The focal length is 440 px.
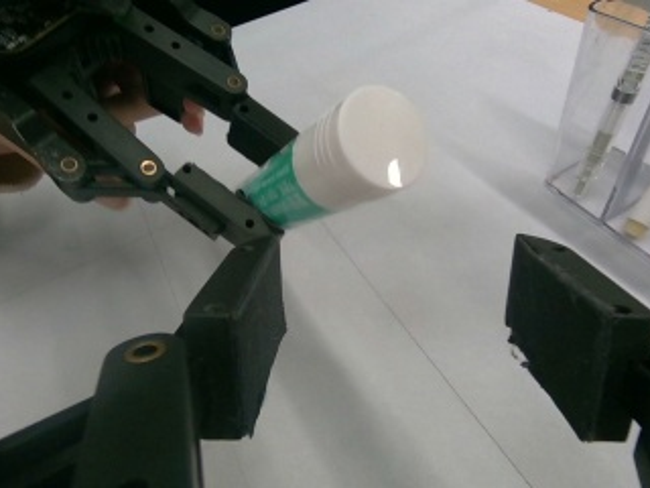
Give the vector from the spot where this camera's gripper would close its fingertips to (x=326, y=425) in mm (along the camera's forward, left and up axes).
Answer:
(75, 16, -70)

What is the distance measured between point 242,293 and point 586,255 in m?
0.204

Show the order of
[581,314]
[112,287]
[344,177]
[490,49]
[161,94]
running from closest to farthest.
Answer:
[581,314]
[344,177]
[161,94]
[112,287]
[490,49]

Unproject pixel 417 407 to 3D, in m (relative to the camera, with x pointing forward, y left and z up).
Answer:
(0.184, -0.039, -0.069)

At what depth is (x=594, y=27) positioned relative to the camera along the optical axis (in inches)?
7.05

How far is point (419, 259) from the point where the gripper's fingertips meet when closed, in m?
0.126

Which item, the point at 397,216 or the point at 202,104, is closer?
the point at 202,104

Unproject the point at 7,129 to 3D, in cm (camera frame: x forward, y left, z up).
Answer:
(14.2, 9.7, 3.5)

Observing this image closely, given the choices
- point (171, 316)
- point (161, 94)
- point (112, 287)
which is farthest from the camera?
point (112, 287)

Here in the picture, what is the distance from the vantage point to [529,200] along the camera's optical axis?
24.7cm

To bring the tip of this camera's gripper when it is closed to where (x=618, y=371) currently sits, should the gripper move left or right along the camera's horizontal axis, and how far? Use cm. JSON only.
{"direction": "right", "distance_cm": 3.2}

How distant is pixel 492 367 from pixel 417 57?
28.0 centimetres

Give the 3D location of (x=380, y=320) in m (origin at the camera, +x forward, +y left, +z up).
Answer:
(0.214, -0.028, -0.037)

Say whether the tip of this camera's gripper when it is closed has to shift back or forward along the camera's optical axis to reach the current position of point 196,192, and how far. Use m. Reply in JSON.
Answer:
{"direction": "forward", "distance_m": 0.034}

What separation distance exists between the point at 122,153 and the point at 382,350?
0.133 meters

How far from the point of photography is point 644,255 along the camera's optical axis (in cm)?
21.0

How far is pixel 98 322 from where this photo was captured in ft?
0.804

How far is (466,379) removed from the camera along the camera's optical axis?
0.614 ft

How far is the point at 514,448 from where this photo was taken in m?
0.166

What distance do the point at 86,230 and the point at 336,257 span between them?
0.168m

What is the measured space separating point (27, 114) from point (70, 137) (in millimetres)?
13

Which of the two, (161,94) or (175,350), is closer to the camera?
(175,350)

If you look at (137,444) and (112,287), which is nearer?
(137,444)

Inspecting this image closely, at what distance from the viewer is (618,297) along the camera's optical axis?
0.238 ft

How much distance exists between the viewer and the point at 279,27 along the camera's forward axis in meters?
0.449

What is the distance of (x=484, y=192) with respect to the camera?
0.257m

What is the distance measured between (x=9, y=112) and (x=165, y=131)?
0.737ft
